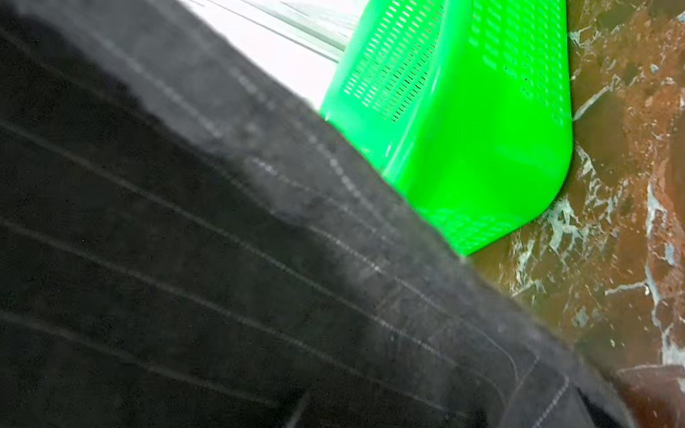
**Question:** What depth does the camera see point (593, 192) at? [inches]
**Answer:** approx. 7.6 inches

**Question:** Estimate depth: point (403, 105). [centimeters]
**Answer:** approx. 47.4 centimeters

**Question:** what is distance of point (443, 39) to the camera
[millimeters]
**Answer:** approx. 162 millimeters

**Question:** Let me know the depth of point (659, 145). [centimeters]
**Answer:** approx. 16.0 centimeters

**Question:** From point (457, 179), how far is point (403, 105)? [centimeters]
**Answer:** approx. 30.0 centimeters

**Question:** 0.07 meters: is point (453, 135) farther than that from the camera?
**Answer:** yes

